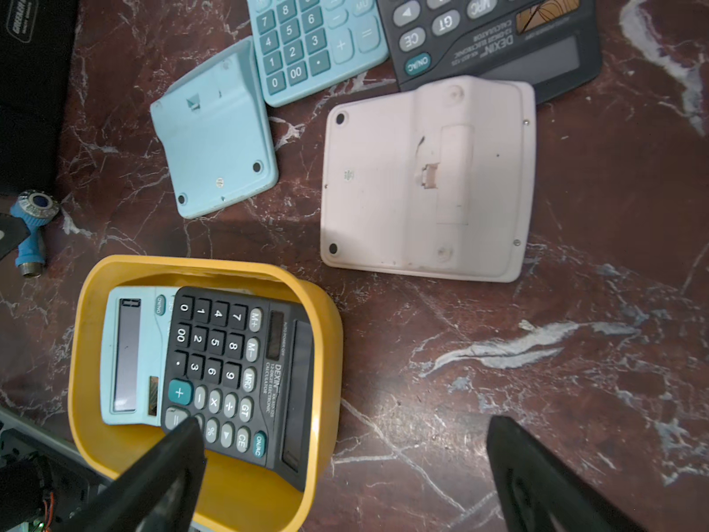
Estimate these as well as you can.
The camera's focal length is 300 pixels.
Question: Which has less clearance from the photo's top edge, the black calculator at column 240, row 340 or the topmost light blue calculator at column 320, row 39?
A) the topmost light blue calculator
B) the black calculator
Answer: A

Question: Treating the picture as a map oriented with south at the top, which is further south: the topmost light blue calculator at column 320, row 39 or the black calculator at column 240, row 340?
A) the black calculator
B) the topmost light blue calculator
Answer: B

